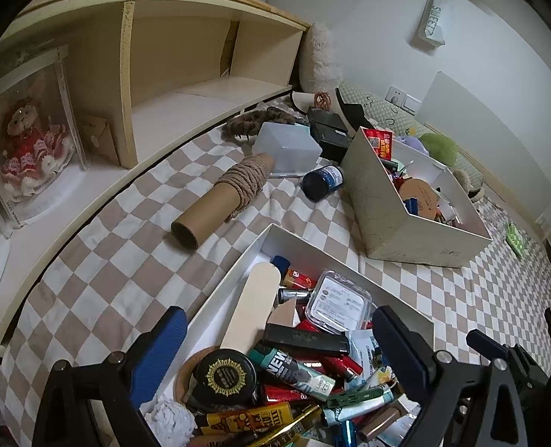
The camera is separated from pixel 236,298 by nine inches.
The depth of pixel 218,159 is fifteen inches.
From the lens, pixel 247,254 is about nine inches away.
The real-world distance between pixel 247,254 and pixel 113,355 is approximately seven inches.
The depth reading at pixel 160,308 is eight inches.
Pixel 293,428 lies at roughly five inches from the camera.
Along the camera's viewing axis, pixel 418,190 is fourteen inches out.
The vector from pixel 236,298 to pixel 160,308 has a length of three inches.
